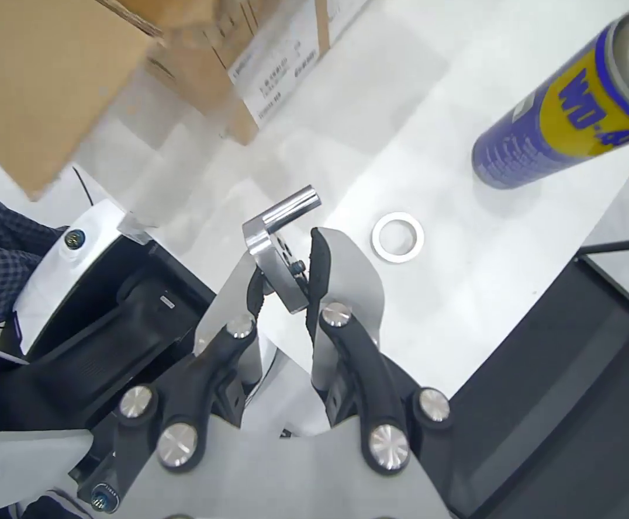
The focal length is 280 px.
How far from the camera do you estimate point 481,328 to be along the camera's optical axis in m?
0.29

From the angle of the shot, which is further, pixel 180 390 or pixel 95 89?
pixel 95 89

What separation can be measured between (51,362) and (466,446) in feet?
3.44

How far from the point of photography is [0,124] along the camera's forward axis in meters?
0.15

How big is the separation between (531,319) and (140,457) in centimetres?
92.6

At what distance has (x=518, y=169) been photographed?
0.23 meters

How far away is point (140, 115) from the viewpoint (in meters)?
0.32

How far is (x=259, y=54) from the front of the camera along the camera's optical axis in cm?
21.6

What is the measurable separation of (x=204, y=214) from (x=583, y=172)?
15.73 inches

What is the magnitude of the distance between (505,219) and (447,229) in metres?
0.06

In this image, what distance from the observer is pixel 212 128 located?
1.025 feet

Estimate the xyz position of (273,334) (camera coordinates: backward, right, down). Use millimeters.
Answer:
(-307, -48, 83)

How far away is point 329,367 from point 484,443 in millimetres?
962

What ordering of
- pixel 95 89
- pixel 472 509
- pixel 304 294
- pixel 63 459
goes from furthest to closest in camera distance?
1. pixel 472 509
2. pixel 63 459
3. pixel 95 89
4. pixel 304 294

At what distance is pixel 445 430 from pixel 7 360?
27.67 inches

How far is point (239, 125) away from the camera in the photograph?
26.5 cm

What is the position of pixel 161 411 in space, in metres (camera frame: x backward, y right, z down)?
(-0.067, -0.039, 0.039)

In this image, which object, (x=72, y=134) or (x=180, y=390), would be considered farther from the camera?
(x=72, y=134)

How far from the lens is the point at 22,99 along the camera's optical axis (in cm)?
14.9

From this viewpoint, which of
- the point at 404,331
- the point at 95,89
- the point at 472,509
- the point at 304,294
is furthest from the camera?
the point at 472,509

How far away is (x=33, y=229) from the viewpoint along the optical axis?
0.67 m

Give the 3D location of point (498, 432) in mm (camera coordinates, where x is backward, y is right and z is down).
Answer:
(-773, 505, 479)

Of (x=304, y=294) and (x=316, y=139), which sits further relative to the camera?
(x=316, y=139)
